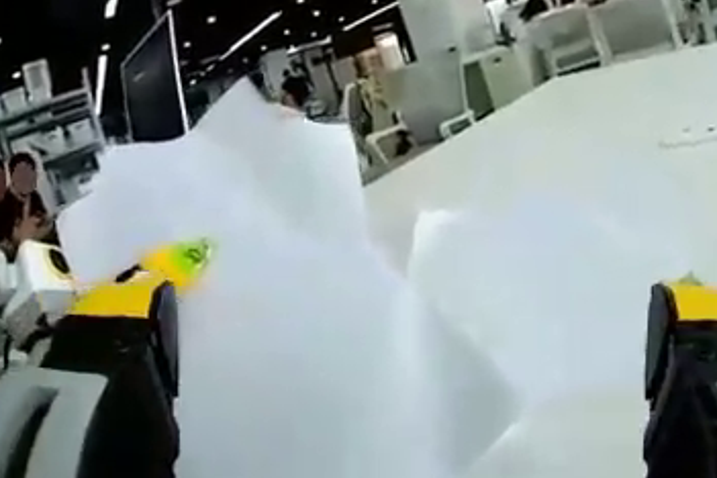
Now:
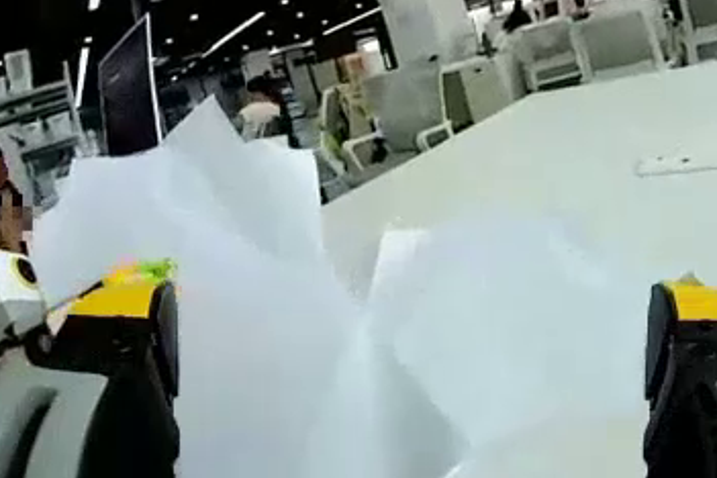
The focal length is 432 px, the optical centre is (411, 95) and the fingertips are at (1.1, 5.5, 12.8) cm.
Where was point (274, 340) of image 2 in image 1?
[319, 313]
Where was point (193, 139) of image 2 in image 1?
[225, 122]
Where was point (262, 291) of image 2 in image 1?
[304, 266]
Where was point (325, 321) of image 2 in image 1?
[368, 298]
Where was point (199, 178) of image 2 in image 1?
[234, 160]
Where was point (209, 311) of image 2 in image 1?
[249, 292]
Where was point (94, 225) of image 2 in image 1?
[127, 211]
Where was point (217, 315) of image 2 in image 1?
[257, 295]
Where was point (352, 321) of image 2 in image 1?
[394, 298]
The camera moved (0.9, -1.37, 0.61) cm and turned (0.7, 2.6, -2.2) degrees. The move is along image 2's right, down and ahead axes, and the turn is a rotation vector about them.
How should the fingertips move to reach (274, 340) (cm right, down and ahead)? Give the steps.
Match in image 1: (319, 313)
Lens distortion: too large to triangulate
Depth ≈ 19.3 cm
Right of the camera ≈ -7.2 cm
Down from the camera ≈ 12.9 cm
Offset = (right, down, depth) - fingertips = (-7.2, 12.9, 19.3) - (1.1, 5.5, 12.8) = (-8.3, 7.4, 6.5) cm
If I closed now, would that point be between the fingertips? no
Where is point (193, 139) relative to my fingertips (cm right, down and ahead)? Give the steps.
Match in image 1: (225, 122)
Lens distortion: too large to triangulate
Depth ≈ 28.6 cm
Right of the camera ≈ -16.0 cm
Down from the camera ≈ 3.2 cm
Offset = (right, down, depth) - fingertips = (-16.0, 3.2, 28.6) - (1.1, 5.5, 12.8) = (-17.1, -2.3, 15.8) cm
If I closed now, would that point be between the fingertips? no
